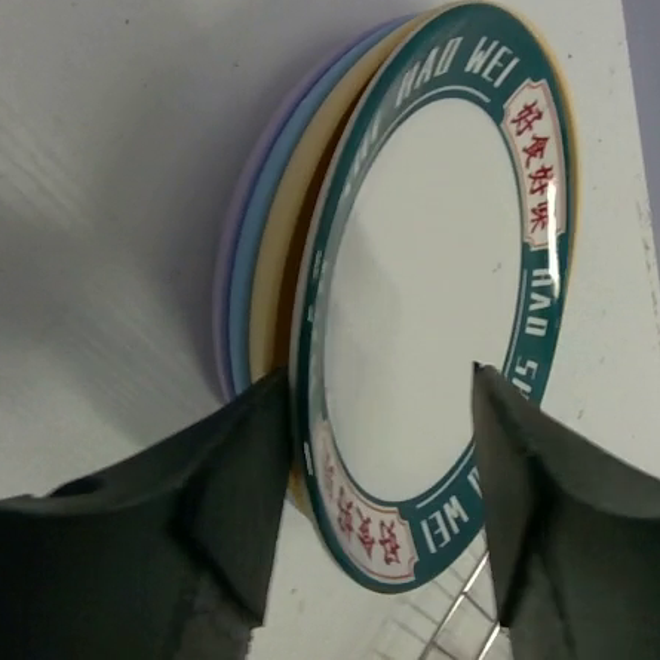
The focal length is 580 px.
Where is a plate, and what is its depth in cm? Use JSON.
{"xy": [436, 267], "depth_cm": 22.4}
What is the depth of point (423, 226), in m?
0.209
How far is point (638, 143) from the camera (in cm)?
42.3
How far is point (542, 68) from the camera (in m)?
0.215
